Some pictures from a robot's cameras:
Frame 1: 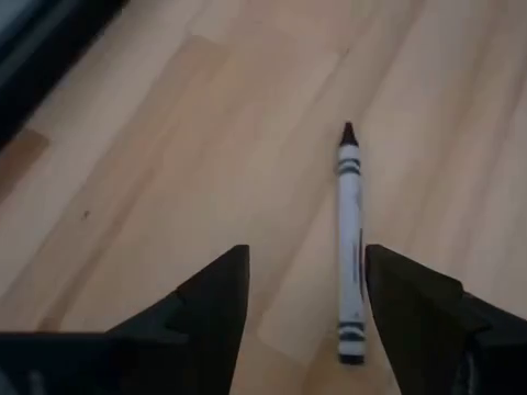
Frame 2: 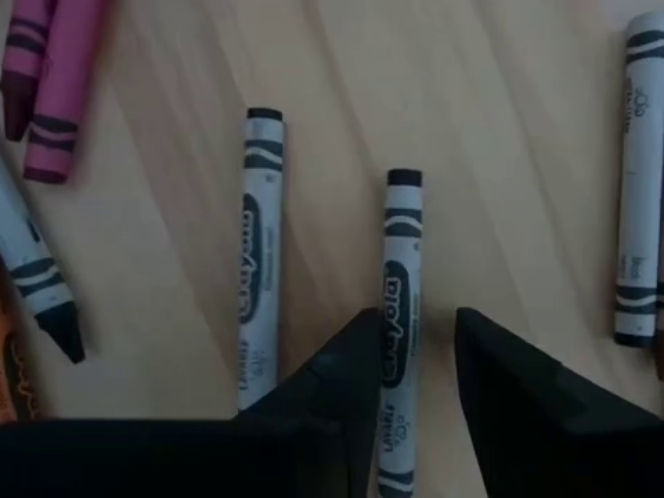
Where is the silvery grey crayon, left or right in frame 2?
right

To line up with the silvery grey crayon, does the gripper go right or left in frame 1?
right

